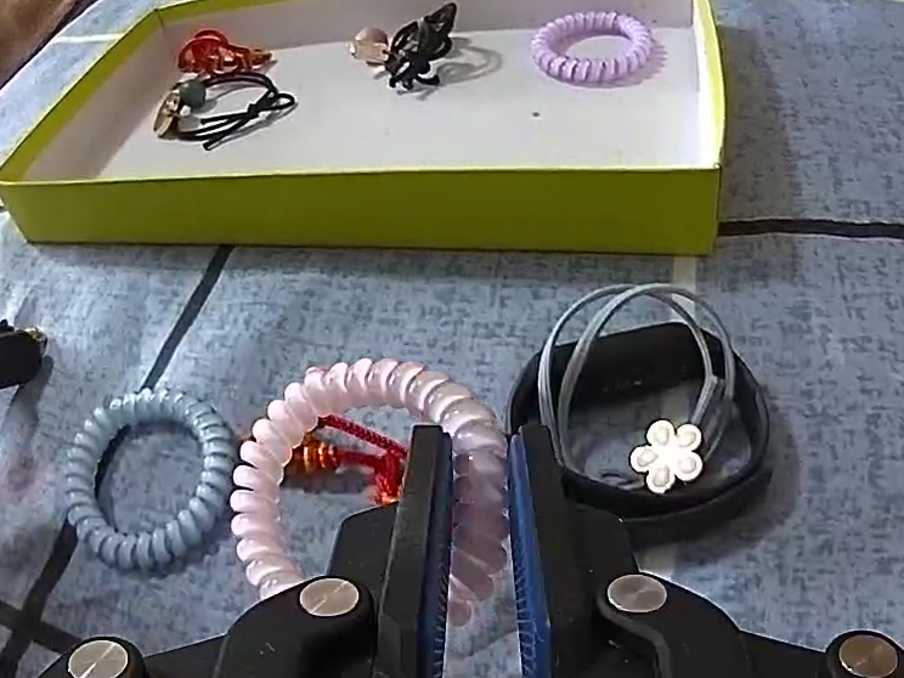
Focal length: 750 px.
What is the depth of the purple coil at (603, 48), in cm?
30.2
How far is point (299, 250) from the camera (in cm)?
24.8
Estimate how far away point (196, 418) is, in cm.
19.6
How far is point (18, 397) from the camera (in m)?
0.223
